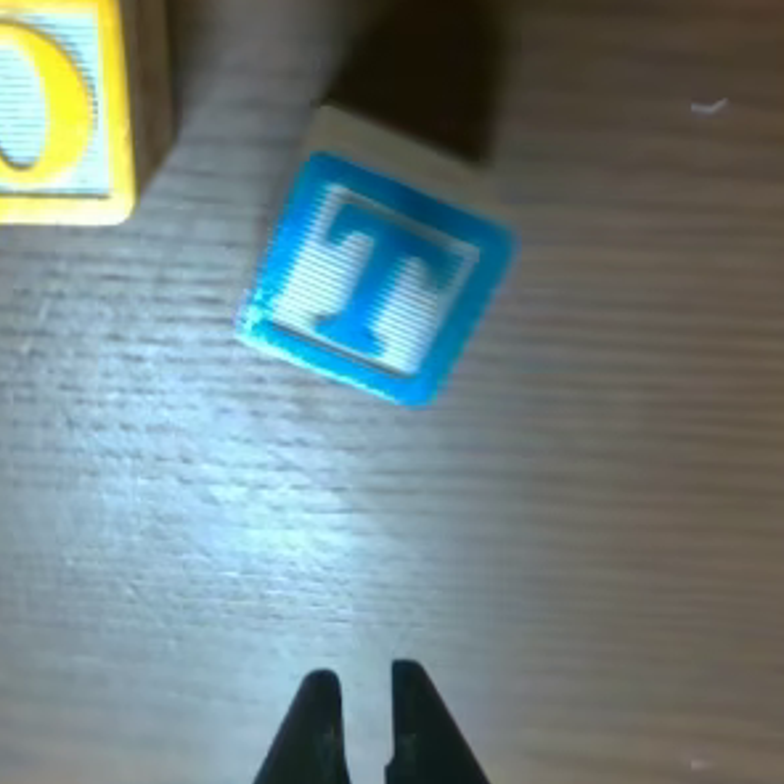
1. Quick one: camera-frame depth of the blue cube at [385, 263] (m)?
around 0.117 metres
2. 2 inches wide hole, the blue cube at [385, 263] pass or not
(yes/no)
yes
